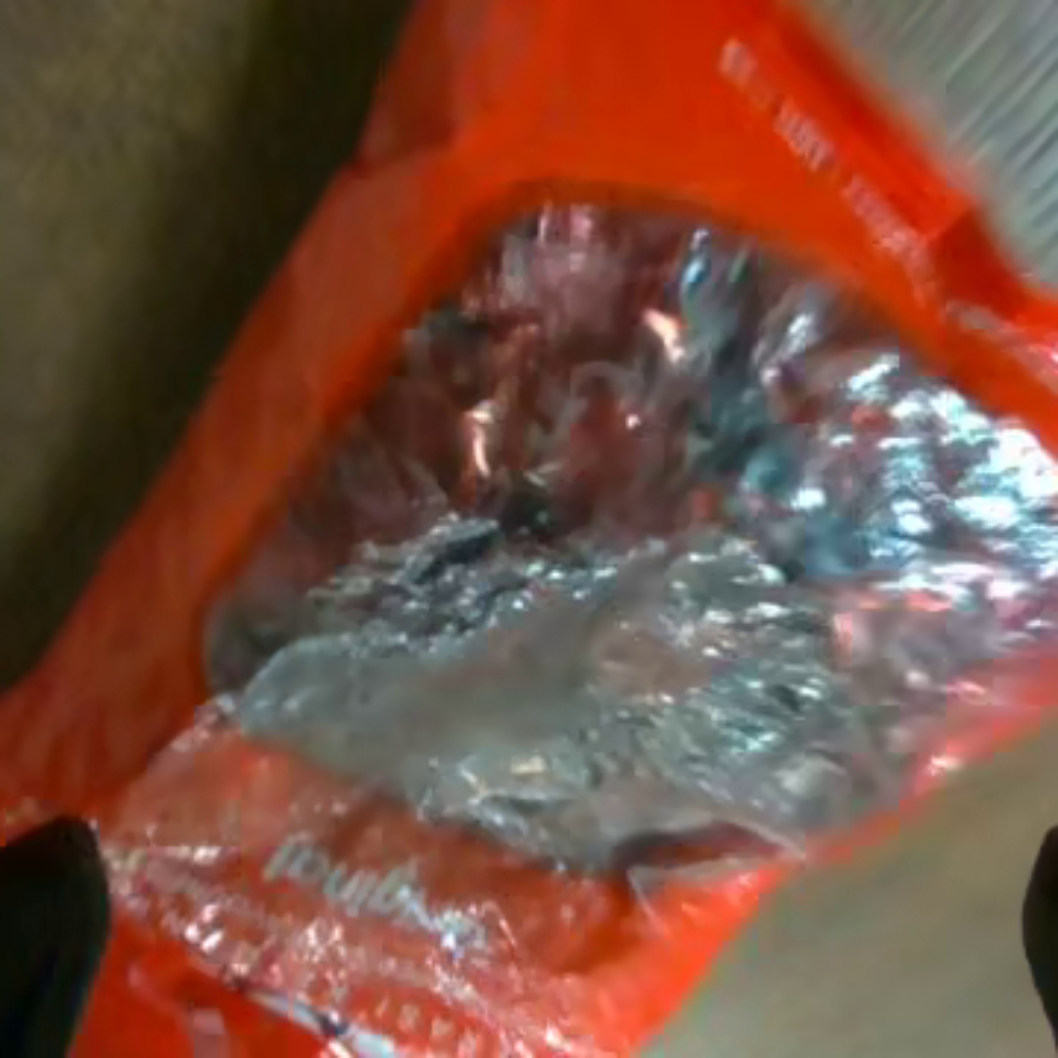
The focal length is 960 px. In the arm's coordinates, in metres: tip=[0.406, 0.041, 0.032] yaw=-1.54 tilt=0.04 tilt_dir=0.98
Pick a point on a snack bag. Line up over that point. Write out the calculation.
Snack bag: pixel (462, 803)
Where the gripper would land: (566, 758)
Gap right in the image ≈ -0.013 m
Gap up in the image ≈ -0.007 m
Image right, in the arm's axes = (cos(yaw), sin(yaw)) = (cos(-1.54), sin(-1.54)) = (0.031, -1.000)
Image up, in the arm's axes = (-sin(yaw), cos(yaw)) = (1.000, 0.031)
Move = gap right × image right + gap up × image up = -0.013 × (0.031, -1.000) + (-0.007) × (1.000, 0.031) = (-0.007, 0.013) m
Target = tip + move = (0.406, 0.041) + (-0.007, 0.013) = (0.399, 0.054) m
Distance to move = √((-0.007)² + 0.013²) = 0.015 m
Lined up before moving (within 0.02 m)? 0.015 < 0.02, so yes
